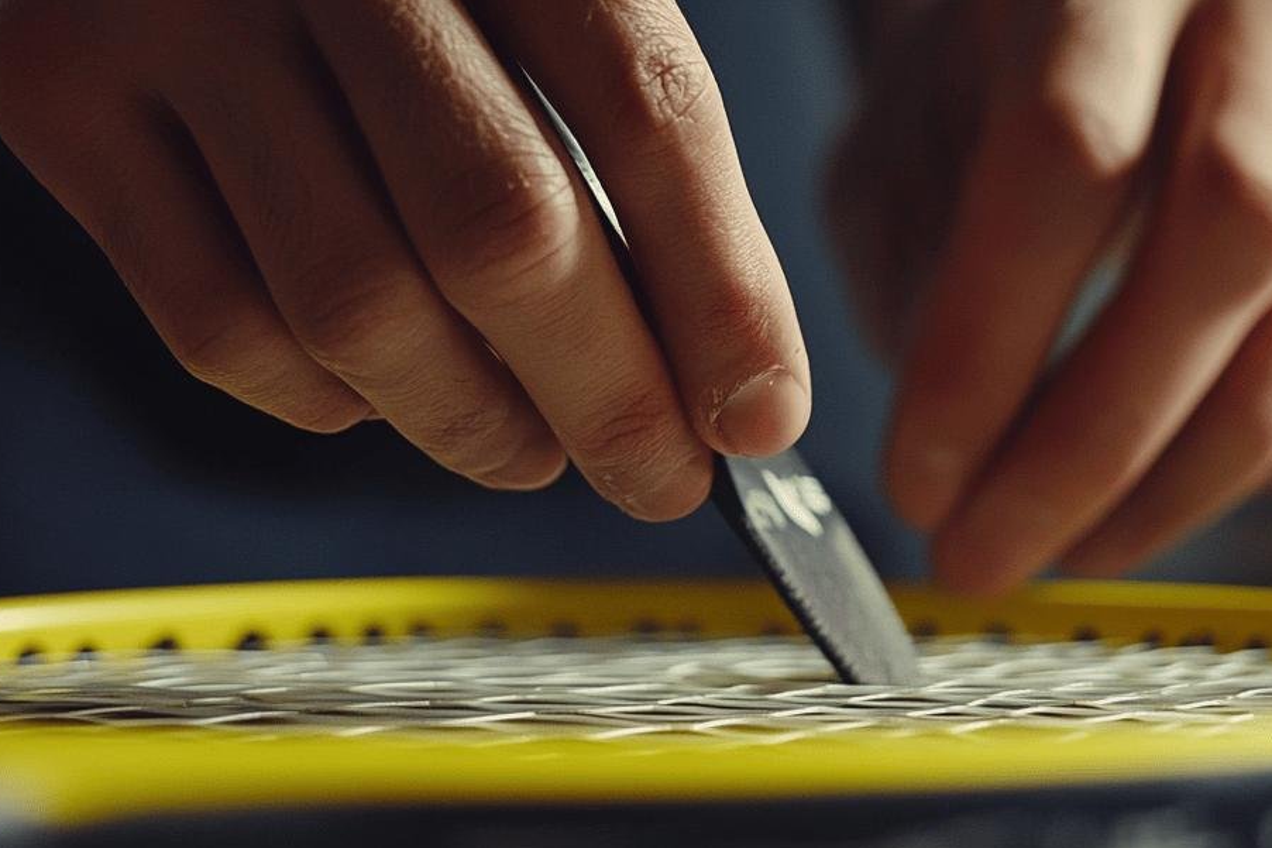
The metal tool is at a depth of 43.8 cm.
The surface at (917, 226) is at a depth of 58.1 cm.
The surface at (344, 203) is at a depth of 38.9 cm.
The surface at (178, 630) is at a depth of 49.3 cm.
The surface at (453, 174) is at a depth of 38.0 cm.
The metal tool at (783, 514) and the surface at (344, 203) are 8.7 cm apart.
